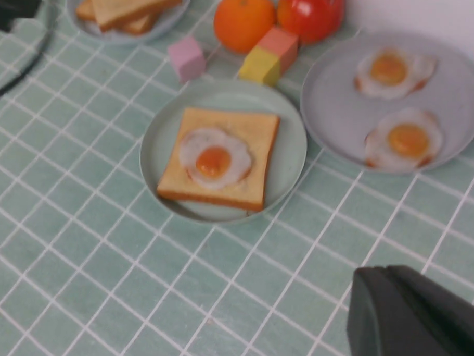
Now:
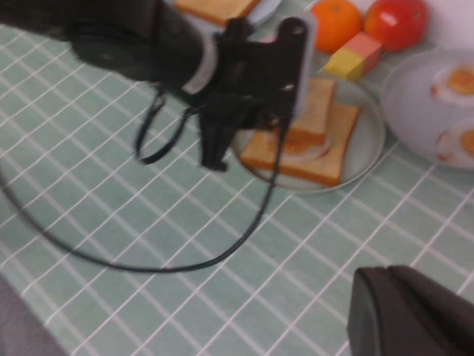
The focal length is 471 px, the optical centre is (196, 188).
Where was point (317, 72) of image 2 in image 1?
[233, 78]
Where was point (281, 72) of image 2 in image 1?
moved
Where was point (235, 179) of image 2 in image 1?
[154, 216]
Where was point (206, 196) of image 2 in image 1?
[124, 240]
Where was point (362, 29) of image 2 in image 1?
[275, 22]
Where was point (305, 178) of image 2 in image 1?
[227, 205]
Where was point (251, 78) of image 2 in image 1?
moved
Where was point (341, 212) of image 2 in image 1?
[269, 240]
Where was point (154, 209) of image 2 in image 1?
[68, 262]
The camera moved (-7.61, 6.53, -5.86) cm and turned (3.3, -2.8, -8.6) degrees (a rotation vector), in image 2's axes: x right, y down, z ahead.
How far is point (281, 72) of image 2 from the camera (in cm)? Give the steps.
Match in image 1: it moved, so can't triangulate
Depth ≈ 37.9 cm
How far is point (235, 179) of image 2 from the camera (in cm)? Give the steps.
Match in image 1: (154, 216)
Lens distortion: small
Corrected for the turn = (154, 216) rotated by (-3.3, 2.8, 8.6) degrees = (171, 238)
Disparity in x = 171 - 235 = -64 px
Pixels from centre = 171 - 196 = -25 px
Depth = (focal length × move right - pixels from centre × move ahead) / disparity = (471 × (-7.61) - (-25) × (-5.86)) / (-64) = (-3584.31 - 146.5) / (-64) = -3730.81 / (-64) = 58.3 cm
